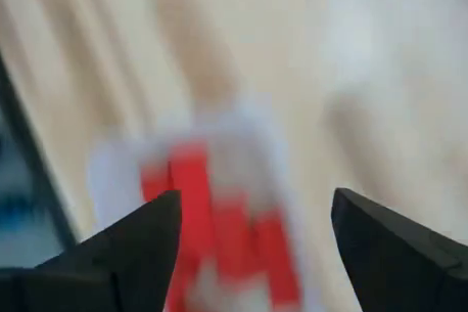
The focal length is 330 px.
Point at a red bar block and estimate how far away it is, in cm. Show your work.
Location: (274, 248)
Edge pixels: (265, 214), (288, 308)
Size in the image = √((288 − 265)² + (308 − 214)²) = 97 px
Physical size ≈ 8.0 cm
Depth = focal length × physical size / size in the image = 330 × 8.0 / 97 = 27.2 cm
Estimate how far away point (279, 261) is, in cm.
26.6
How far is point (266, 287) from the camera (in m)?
0.27
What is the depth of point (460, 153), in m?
0.24
